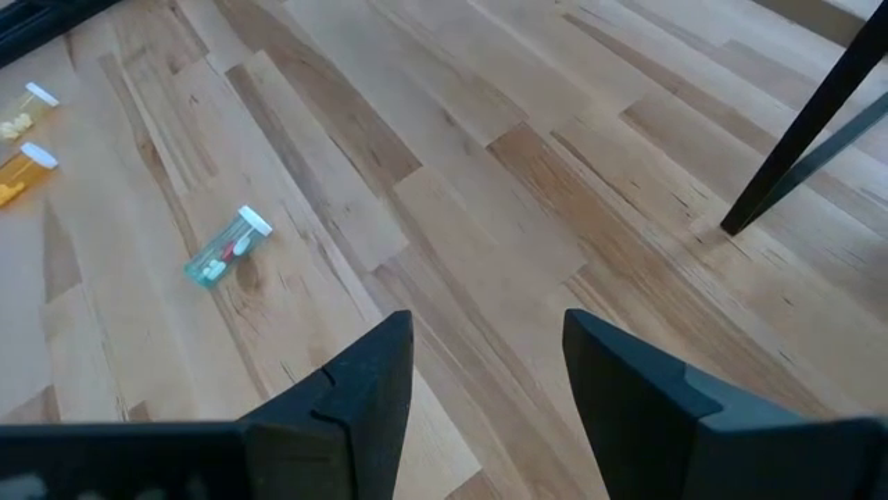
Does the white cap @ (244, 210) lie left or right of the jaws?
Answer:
left
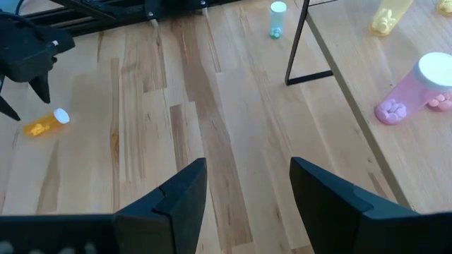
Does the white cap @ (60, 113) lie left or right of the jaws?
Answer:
left
